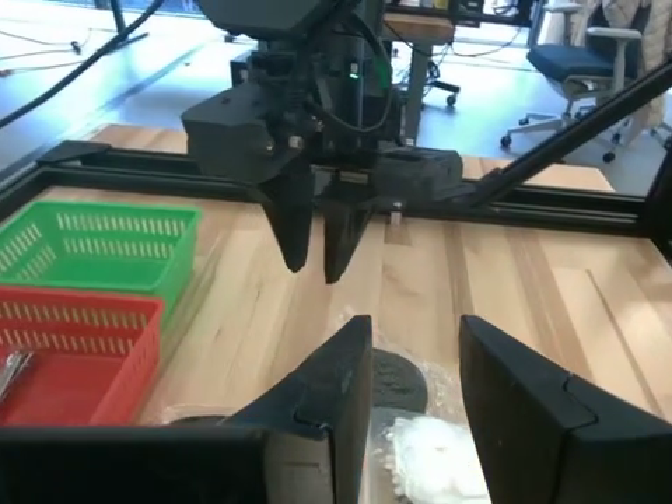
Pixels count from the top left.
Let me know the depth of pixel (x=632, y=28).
It's 203.2 cm away.

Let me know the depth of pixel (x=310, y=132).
It's 23.9 cm away.

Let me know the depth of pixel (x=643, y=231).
It's 49.3 cm away.

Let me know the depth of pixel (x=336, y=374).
It's 7.3 cm away.

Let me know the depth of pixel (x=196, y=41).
It's 414.1 cm away.

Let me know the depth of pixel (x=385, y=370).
It's 33.6 cm away.

